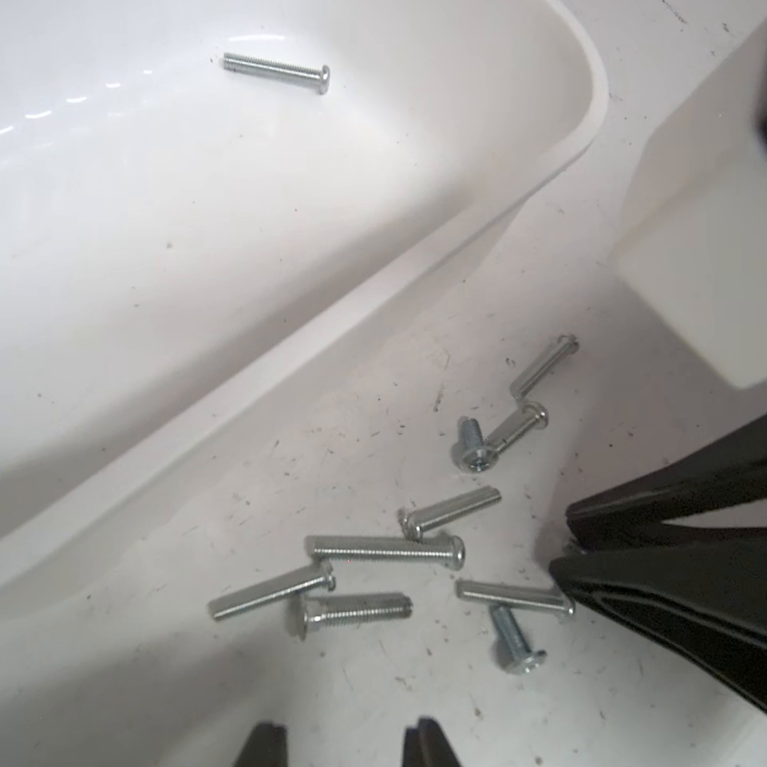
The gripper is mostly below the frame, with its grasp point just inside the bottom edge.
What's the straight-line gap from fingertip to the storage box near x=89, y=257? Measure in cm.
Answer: 15.5
